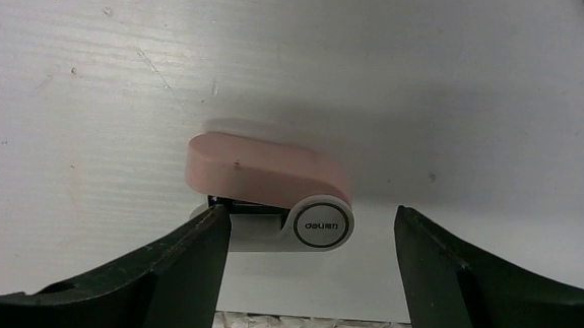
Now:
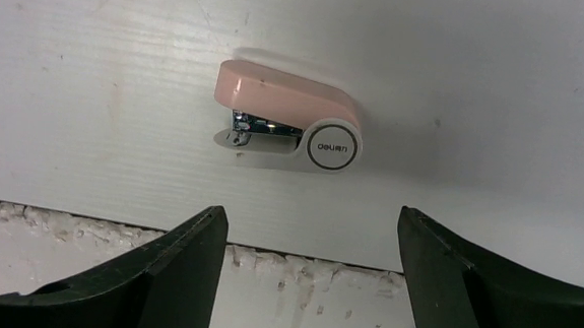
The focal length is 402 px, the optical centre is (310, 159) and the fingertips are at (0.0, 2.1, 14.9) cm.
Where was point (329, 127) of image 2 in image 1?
[316, 206]
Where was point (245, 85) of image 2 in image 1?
[218, 169]
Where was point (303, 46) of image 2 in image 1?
[280, 110]
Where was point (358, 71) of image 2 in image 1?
[342, 133]
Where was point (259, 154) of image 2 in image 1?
[240, 236]
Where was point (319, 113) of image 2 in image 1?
[303, 191]
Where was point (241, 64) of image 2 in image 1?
[212, 140]
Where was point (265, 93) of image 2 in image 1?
[241, 175]
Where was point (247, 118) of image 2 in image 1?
[224, 199]
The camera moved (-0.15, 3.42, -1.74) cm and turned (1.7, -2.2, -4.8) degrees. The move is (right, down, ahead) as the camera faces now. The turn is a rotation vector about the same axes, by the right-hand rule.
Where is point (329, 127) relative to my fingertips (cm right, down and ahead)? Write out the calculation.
In image 1: (316, 206)
Lens distortion: small
Without the rotation = (316, 206) rotated by (-1.7, 2.2, 4.8) degrees = (327, 219)
Shift in y = 219 - 127 = 92 px
Pixels from centre = 219 - 159 = 60 px
Depth = (focal length * move down - pixels from centre * move ahead) / shift = (402 * 3.42 - 60 * (-1.74)) / 92 = (1374.84 - (-104.4)) / 92 = 1479.24 / 92 = 16.1 cm
Right of the camera = (x - centre x) * depth / focal length = (329 - 310) * 16.1 / 402 = 0.8 cm
Down from the camera = (y - centre y) * depth / focal length = (127 - 159) * 16.1 / 402 = -1.3 cm
Offset = (right, down, depth) - fingertips = (0.8, -1.3, 16.1) - (0.0, 2.1, 14.9) = (0.8, -3.4, 1.2) cm
If I closed now, would that point be between the fingertips? no
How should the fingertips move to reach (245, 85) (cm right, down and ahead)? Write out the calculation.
In image 1: (218, 169)
Lens distortion: small
Without the rotation = (218, 169) rotated by (-1.7, 2.2, 4.8) degrees = (233, 174)
Shift in y = 174 - 85 = 89 px
Pixels from centre = 174 - 159 = 15 px
Depth = (focal length * move down - pixels from centre * move ahead) / shift = (402 * 3.42 - 15 * (-1.74)) / 89 = (1374.84 - (-26.1)) / 89 = 1400.94 / 89 = 15.7 cm
Right of the camera = (x - centre x) * depth / focal length = (245 - 310) * 15.7 / 402 = -2.5 cm
Down from the camera = (y - centre y) * depth / focal length = (85 - 159) * 15.7 / 402 = -2.9 cm
Offset = (right, down, depth) - fingertips = (-2.5, -2.9, 15.7) - (0.0, 2.1, 14.9) = (-2.5, -5.0, 0.8) cm
If I closed now, would that point be between the fingertips? no
